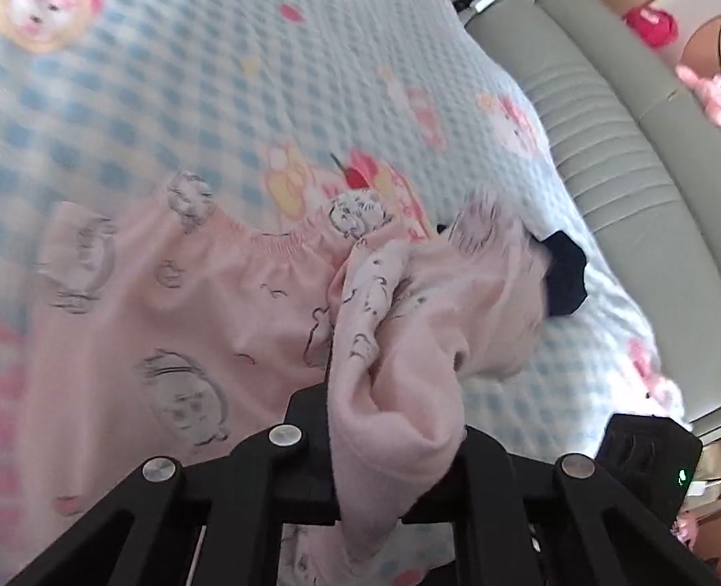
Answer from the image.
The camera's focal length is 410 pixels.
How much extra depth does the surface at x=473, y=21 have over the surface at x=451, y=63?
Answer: Approximately 0.529m.
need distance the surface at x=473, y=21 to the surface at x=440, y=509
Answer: Approximately 1.637m.
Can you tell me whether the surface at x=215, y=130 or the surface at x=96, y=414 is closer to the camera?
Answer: The surface at x=96, y=414.
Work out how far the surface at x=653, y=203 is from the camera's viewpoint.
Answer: Approximately 0.765m.
